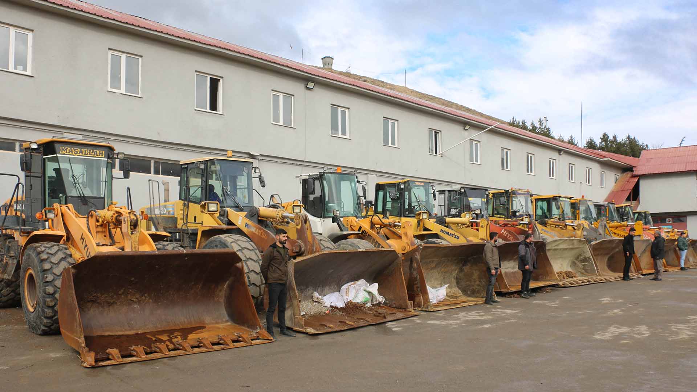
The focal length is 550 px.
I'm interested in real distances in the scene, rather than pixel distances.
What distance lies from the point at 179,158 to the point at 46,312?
404 inches

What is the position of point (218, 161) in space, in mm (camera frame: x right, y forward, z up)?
(-2514, 10711, 665)

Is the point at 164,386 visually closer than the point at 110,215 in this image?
Yes

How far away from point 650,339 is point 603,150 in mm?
68646

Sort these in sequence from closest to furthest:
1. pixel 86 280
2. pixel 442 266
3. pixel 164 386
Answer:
pixel 164 386, pixel 86 280, pixel 442 266

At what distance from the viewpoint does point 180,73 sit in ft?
57.2

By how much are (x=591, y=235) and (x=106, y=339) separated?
17.3m

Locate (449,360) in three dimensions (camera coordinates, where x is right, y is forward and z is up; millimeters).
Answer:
(1231, 6758, -2012)

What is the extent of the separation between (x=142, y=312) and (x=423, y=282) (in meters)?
5.44

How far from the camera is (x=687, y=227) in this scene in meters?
42.5

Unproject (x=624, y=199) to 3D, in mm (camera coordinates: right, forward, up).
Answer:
(22187, 44438, -248)

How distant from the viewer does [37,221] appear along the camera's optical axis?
359 inches

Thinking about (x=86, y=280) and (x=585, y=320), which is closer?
(x=86, y=280)

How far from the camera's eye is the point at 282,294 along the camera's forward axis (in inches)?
321

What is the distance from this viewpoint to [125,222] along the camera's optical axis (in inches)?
305

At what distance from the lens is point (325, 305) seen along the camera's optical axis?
30.9ft

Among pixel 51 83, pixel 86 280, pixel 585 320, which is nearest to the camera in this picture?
pixel 86 280

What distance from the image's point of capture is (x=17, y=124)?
553 inches

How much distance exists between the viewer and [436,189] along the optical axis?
2684 cm

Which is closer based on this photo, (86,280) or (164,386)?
(164,386)

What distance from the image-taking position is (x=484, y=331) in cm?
863

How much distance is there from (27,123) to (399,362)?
12271mm

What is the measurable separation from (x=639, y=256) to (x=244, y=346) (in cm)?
1677
